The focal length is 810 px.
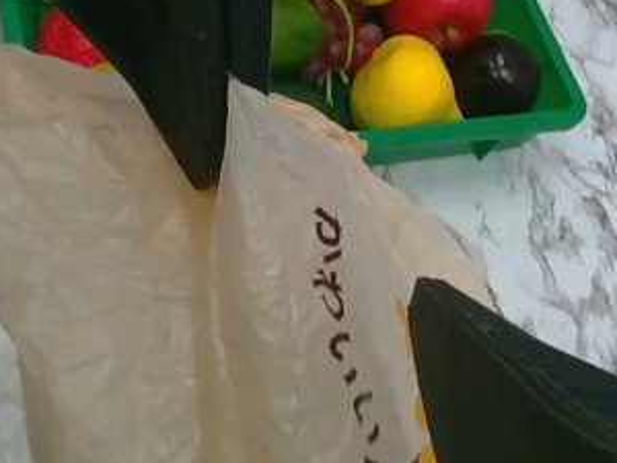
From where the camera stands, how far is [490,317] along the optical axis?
12.5 centimetres

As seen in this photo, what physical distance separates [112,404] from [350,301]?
5.0 centimetres

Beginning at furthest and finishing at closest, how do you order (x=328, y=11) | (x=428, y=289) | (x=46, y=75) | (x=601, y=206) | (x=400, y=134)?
(x=601, y=206) > (x=328, y=11) > (x=400, y=134) > (x=46, y=75) > (x=428, y=289)

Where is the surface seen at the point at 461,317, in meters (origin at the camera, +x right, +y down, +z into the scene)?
(0.023, 0.013, 0.126)

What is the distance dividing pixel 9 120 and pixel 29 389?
5.5 cm

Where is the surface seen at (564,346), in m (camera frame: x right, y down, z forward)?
(0.167, 0.075, 0.552)

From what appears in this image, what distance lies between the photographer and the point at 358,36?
1.763 feet

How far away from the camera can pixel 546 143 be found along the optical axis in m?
0.620

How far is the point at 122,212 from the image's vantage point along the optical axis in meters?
0.165

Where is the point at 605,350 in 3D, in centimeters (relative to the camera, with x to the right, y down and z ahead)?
(19.6, 7.9, 56.1)

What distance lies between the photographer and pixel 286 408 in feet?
0.482

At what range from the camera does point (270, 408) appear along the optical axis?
0.482ft

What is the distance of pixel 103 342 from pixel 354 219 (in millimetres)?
56

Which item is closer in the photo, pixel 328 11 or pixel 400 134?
pixel 400 134

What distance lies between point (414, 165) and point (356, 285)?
422 millimetres

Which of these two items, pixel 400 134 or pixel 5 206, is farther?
pixel 400 134

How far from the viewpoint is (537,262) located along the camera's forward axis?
57.2cm

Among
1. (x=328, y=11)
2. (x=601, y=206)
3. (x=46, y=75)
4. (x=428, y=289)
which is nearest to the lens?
(x=428, y=289)

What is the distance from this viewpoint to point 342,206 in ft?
0.534

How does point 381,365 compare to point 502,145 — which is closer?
point 381,365

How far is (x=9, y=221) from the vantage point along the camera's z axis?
158 millimetres

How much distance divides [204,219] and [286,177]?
2.1cm

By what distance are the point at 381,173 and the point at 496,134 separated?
8.1 centimetres
